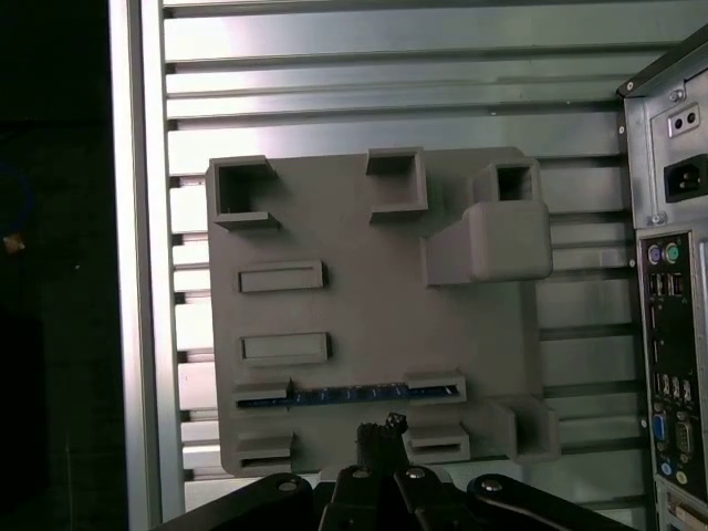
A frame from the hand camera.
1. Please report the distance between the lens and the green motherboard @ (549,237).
I can't spot any green motherboard.
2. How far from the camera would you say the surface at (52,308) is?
The estimated depth of the surface at (52,308) from the camera is 109.7 cm.
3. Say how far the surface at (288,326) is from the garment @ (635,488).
No garment in view, so I can't say.
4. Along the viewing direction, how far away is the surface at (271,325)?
The camera sees the surface at (271,325) at a depth of 29.0 cm.
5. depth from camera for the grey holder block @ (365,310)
The camera is separated from the grey holder block @ (365,310) by 29.2 cm.
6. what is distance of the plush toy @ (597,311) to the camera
No plush toy in view, so I can't say.
